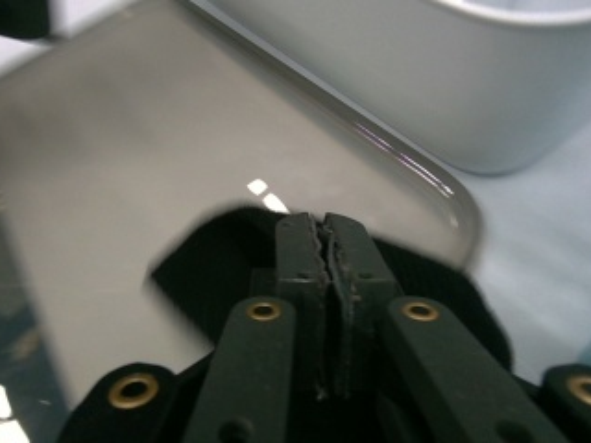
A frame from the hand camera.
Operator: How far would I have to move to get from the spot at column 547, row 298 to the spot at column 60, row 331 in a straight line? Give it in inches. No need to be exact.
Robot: 8 in
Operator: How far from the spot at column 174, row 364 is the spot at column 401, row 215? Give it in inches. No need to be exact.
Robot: 4 in
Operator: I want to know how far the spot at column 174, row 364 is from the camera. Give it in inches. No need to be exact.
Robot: 6 in
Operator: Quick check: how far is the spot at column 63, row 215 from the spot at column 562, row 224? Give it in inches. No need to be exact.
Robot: 9 in
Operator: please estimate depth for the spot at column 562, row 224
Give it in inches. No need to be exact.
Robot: 6 in
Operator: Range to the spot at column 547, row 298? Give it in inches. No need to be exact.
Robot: 6 in
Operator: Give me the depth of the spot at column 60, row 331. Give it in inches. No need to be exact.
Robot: 7 in
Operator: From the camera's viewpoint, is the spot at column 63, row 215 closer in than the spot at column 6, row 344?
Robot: no
